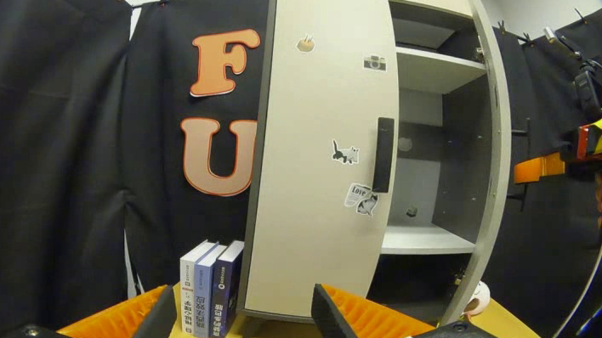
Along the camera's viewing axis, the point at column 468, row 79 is 592 millimetres out.
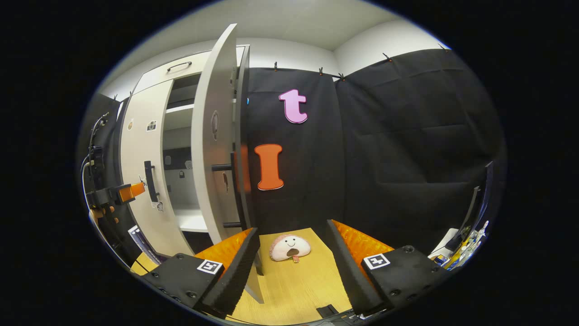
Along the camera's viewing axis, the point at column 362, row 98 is 337 millimetres out.
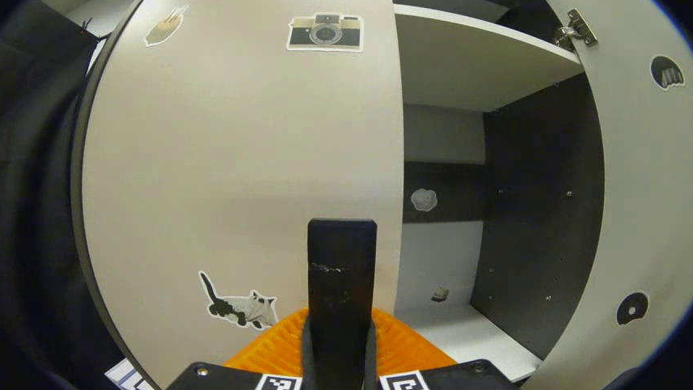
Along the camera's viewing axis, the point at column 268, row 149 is 149 millimetres out.
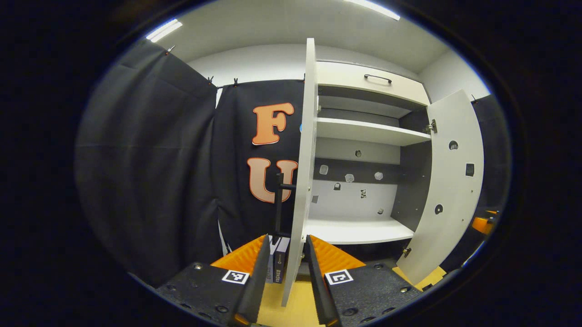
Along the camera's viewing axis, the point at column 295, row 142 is 881 millimetres out.
